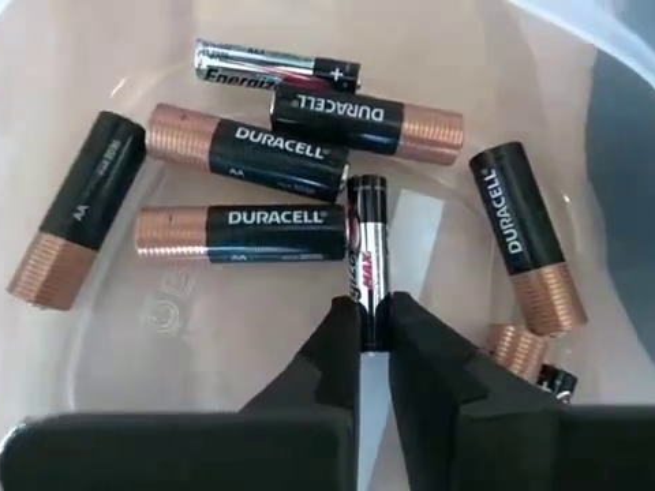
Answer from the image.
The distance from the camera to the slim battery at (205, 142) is 10.2 centimetres.
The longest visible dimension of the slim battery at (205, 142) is 4.7 centimetres.
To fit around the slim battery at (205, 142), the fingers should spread 1.3 centimetres.
